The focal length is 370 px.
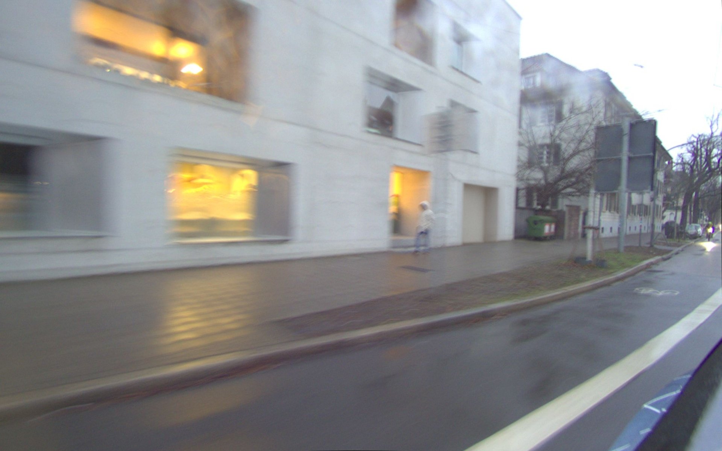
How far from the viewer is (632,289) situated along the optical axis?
27.2ft

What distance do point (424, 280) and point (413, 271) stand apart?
1145 millimetres

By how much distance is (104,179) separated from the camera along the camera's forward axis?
7635 mm

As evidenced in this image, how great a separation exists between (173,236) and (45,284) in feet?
8.42

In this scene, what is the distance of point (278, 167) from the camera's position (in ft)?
34.5

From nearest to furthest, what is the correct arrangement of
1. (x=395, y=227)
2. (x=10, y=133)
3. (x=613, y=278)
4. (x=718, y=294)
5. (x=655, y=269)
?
1. (x=10, y=133)
2. (x=718, y=294)
3. (x=613, y=278)
4. (x=655, y=269)
5. (x=395, y=227)

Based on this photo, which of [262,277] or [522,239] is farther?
[522,239]

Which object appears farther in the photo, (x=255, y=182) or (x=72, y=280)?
(x=255, y=182)

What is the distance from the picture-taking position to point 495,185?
1937 centimetres

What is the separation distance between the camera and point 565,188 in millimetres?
25194

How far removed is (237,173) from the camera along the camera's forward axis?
15594 millimetres

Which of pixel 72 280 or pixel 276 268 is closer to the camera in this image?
pixel 72 280

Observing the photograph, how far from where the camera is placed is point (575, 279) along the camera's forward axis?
30.4 ft

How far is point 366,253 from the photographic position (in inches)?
493

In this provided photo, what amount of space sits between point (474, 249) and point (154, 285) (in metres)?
12.0

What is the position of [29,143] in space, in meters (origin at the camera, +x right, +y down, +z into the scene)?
(-6.15, -1.41, 7.03)

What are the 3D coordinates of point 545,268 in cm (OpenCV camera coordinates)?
(554, 134, 1091)

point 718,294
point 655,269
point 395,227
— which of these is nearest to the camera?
point 718,294

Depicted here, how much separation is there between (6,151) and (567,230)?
26951 millimetres

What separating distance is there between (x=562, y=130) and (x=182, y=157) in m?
28.9

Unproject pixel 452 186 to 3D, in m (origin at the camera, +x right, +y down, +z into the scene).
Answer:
(4.27, -1.47, 16.49)

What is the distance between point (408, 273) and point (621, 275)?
6072 mm

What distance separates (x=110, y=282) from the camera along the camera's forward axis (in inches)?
286
